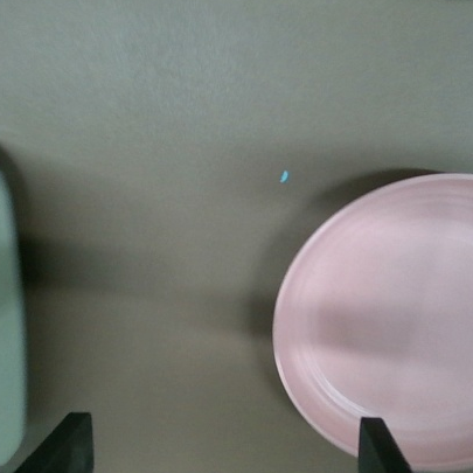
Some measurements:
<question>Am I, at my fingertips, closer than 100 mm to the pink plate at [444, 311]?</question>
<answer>Nope.</answer>
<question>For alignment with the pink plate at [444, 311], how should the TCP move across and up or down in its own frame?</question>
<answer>Right by 133 mm, up by 24 mm.</answer>
